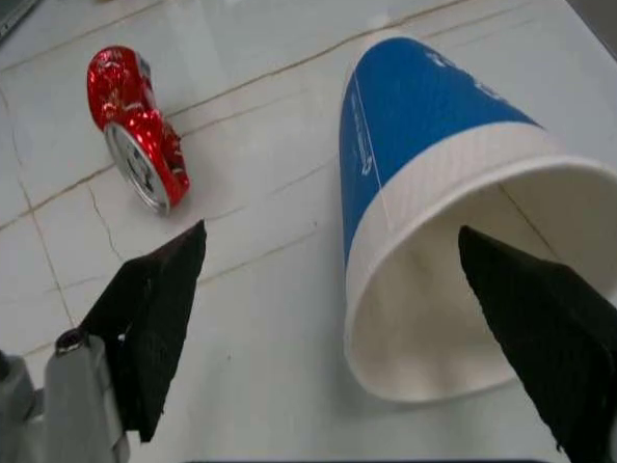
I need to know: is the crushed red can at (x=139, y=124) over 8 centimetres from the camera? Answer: Yes.
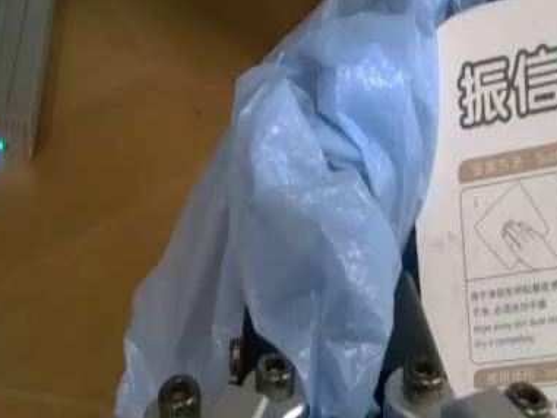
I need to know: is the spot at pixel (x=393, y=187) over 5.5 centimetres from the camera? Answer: Yes.
